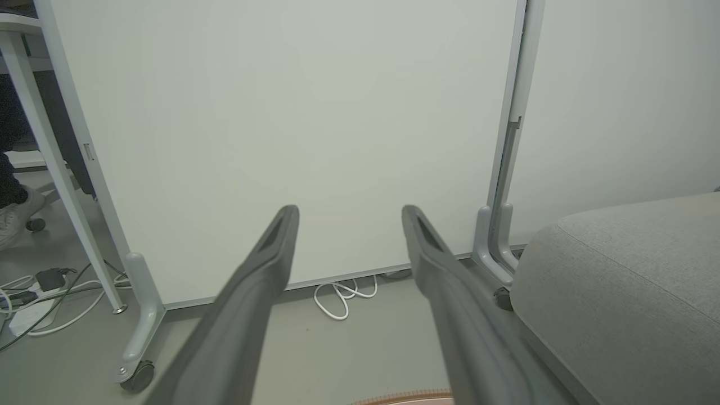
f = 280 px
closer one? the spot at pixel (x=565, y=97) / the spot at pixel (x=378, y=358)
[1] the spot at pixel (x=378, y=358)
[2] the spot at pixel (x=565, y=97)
1
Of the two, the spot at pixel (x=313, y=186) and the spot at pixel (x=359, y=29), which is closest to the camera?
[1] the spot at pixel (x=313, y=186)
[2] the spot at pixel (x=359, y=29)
2
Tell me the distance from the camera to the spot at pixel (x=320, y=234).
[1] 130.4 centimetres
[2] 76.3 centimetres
2
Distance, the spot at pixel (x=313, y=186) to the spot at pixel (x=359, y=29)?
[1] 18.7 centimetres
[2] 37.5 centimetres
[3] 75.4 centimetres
2
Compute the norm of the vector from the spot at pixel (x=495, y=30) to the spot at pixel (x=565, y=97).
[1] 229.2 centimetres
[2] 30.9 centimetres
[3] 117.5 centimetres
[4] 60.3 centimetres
2
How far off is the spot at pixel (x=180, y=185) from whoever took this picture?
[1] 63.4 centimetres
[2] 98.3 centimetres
1
